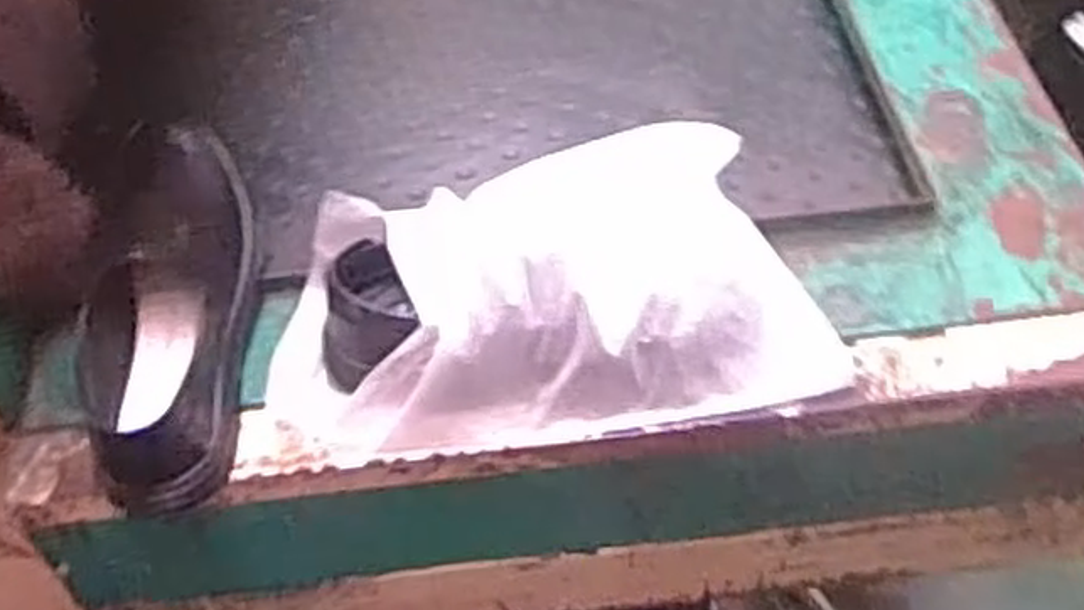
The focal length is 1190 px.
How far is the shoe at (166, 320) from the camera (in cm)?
77.3
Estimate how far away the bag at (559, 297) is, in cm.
77.0
